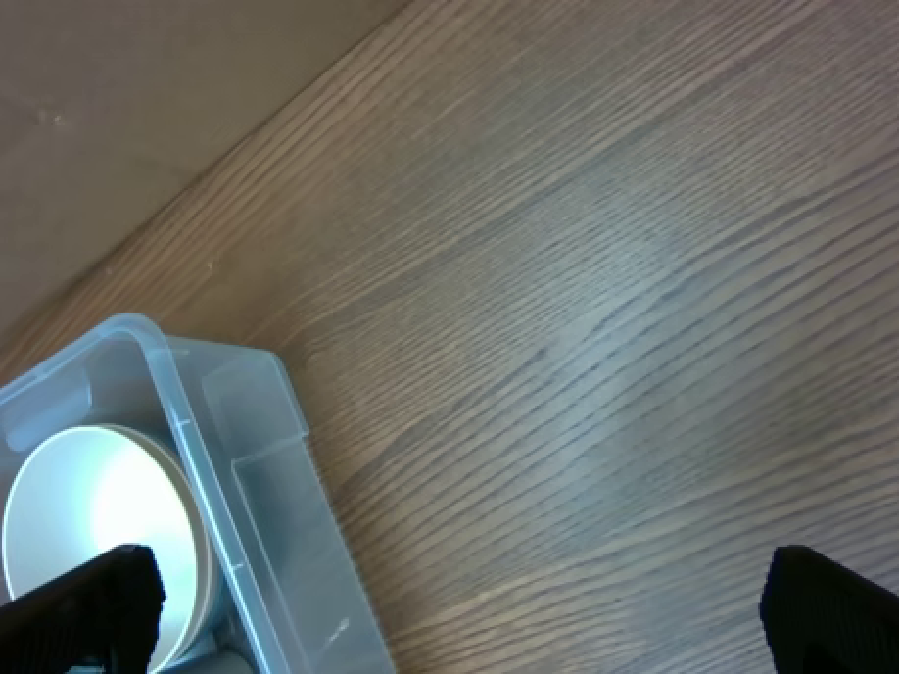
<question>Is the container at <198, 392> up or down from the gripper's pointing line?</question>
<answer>down</answer>
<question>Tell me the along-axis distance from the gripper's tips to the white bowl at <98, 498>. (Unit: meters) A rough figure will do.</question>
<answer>0.29m</answer>
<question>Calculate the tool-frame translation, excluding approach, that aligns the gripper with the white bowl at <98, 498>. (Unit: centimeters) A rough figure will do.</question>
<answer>25cm left, 21cm down</answer>
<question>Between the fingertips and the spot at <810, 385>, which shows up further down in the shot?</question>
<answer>the fingertips</answer>
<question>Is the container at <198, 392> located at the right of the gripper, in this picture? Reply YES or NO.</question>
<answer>NO</answer>
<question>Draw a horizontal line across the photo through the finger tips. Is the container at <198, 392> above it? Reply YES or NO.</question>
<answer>YES</answer>
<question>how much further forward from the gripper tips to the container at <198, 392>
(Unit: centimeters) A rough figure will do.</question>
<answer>24cm</answer>
